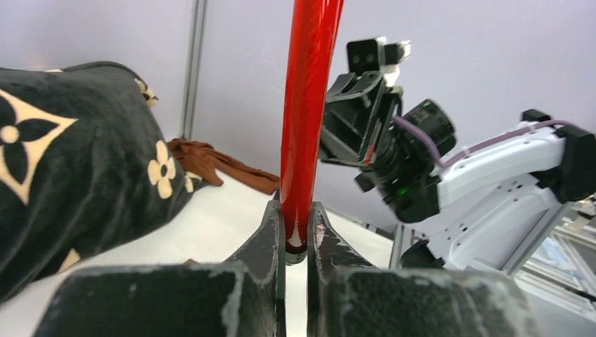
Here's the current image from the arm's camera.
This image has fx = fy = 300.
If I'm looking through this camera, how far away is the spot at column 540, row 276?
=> That's 80 cm.
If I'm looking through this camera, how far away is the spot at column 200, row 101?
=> That's 95 cm.
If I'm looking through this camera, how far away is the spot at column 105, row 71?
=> That's 60 cm.
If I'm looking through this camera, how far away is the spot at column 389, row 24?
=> That's 70 cm.
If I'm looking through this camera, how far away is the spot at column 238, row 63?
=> That's 86 cm.
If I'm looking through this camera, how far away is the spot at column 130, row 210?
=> That's 53 cm.
